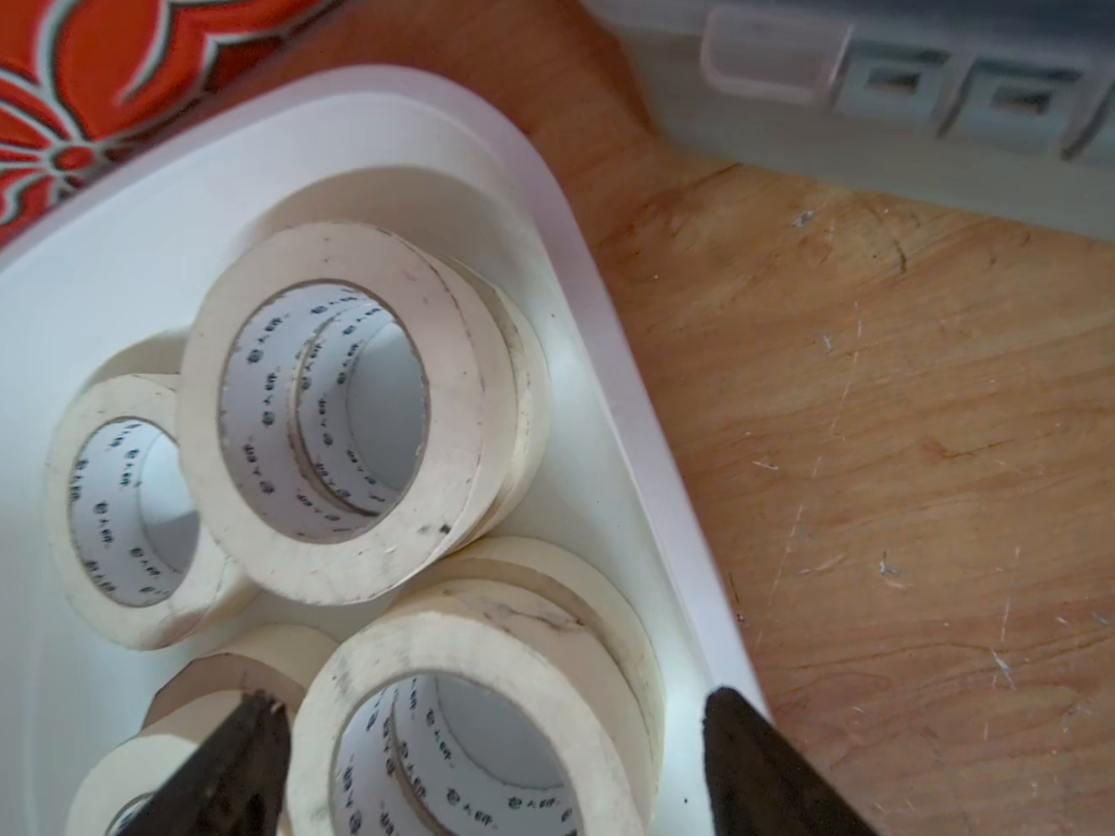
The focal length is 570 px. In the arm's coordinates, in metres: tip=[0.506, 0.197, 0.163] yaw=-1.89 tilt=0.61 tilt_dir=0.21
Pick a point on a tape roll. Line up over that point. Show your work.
Tape roll: at (149, 578)
Going straight down, the gripper lands at: (608, 554)
Offset right in the picture ≈ -0.219 m
Offset up in the picture ≈ -0.024 m
Picture right, in the arm's axes = (cos(yaw), sin(yaw)) = (cos(-1.89), sin(-1.89)) = (-0.314, -0.949)
Picture up, in the arm's axes = (-sin(yaw), cos(yaw)) = (0.949, -0.314)
Move = offset right × picture right + offset up × picture up = -0.219 × (-0.314, -0.949) + (-0.024) × (0.949, -0.314) = (0.046, 0.215) m
Target = tip + move = (0.506, 0.197) + (0.046, 0.215) = (0.552, 0.412) m
Distance to move = √(0.046² + 0.215²) = 0.220 m
Lined up to begin with (within 0.02 m)? 0.220 ≥ 0.02, so no
